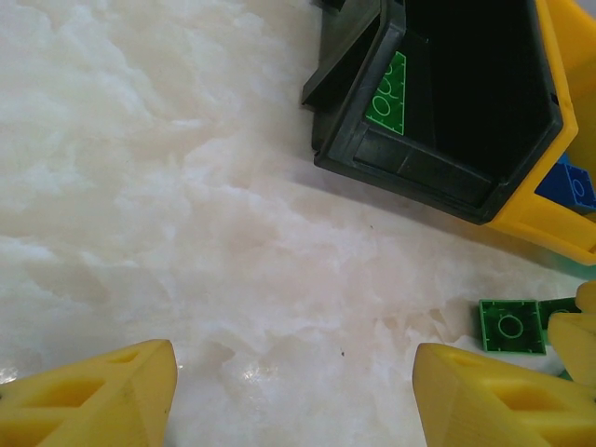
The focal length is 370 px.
please estimate depth for the spot at pixel <292, 297>
(Unit: m) A rough figure will do.

~0.18 m

please estimate depth for the spot at pixel <476, 358>
(Unit: m) A rough figure will do.

~0.08 m

What is the distance between the camera and the spot at pixel <173, 227> in m? A rough figure will do.

~0.16 m

Is the spot at pixel <441, 303> or is the spot at pixel <56, 51> the farther one from the camera?

the spot at pixel <441, 303>

I want to know how far the spot at pixel <356, 157> is from the camera. (Unit: m) A rough figure will do.

~0.18 m

